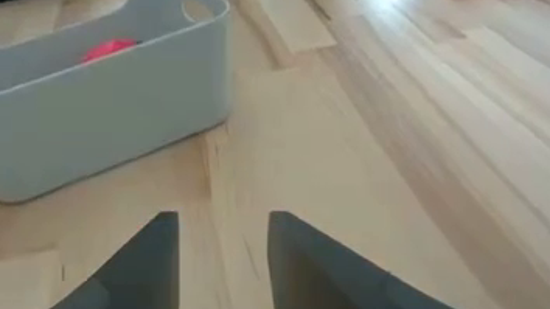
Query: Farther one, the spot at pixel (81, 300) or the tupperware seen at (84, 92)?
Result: the tupperware seen at (84, 92)
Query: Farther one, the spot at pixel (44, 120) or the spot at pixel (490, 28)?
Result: the spot at pixel (490, 28)
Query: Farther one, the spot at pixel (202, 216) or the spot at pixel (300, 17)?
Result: the spot at pixel (300, 17)
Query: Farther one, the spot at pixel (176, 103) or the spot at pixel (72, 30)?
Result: the spot at pixel (72, 30)
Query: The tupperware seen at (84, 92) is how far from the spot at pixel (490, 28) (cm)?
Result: 33.8 centimetres
